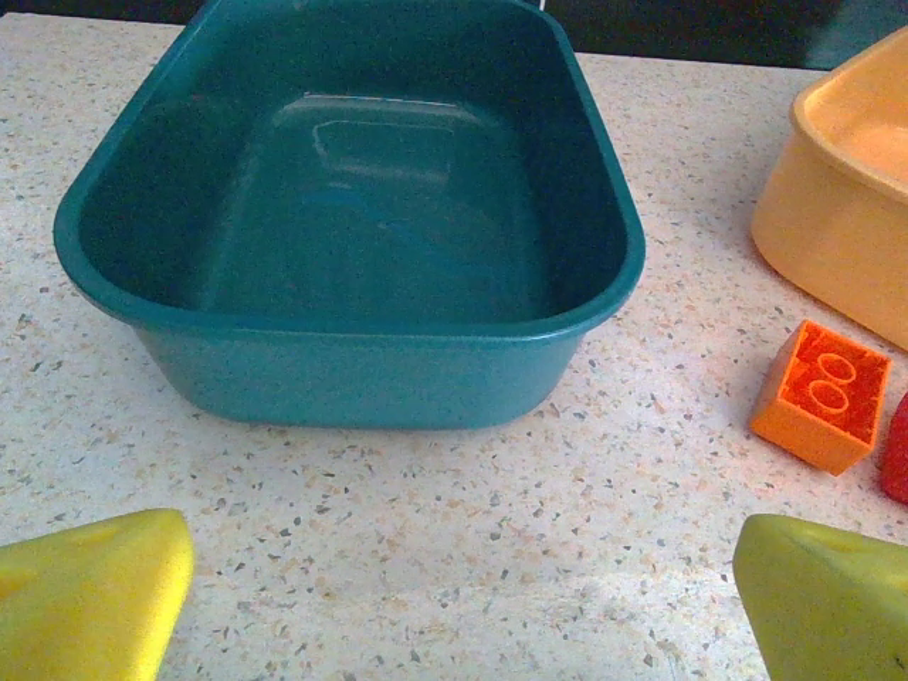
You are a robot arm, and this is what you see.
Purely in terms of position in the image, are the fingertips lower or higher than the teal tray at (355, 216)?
lower

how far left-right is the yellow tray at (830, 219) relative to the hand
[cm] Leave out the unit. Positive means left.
-14.8

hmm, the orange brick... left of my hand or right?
right

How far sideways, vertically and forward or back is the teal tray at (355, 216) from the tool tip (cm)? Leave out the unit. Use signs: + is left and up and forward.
5.1, 0.7, 18.7

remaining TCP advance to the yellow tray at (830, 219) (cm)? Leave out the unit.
15.4

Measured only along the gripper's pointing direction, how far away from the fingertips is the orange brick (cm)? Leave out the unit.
9.0

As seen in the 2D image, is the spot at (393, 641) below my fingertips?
yes

